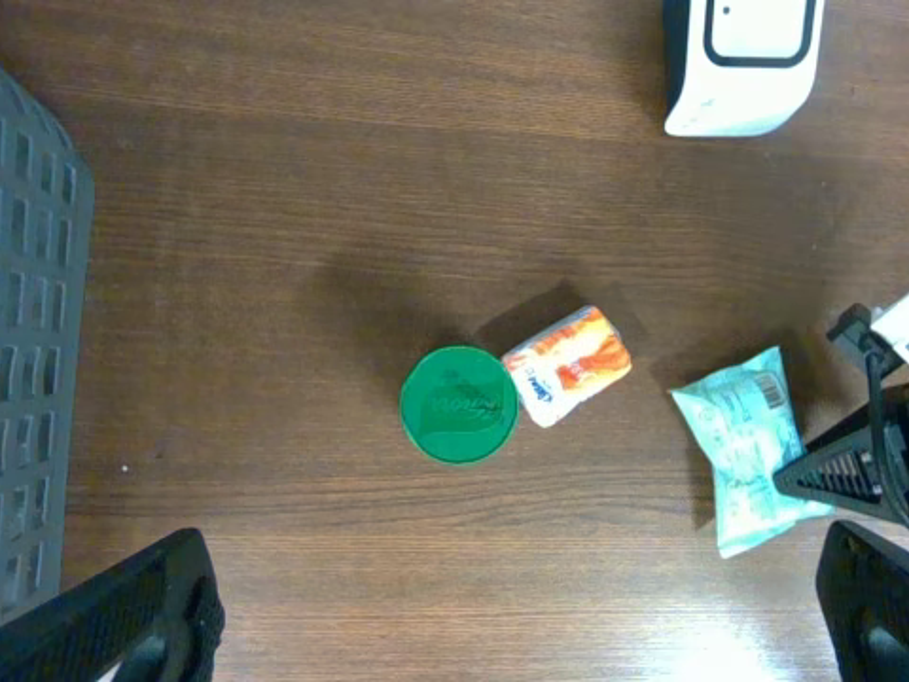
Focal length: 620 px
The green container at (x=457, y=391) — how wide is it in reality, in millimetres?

approximately 64 mm

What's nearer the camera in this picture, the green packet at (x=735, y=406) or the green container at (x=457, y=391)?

the green container

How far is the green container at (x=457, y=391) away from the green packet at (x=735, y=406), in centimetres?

approximately 19.6 cm

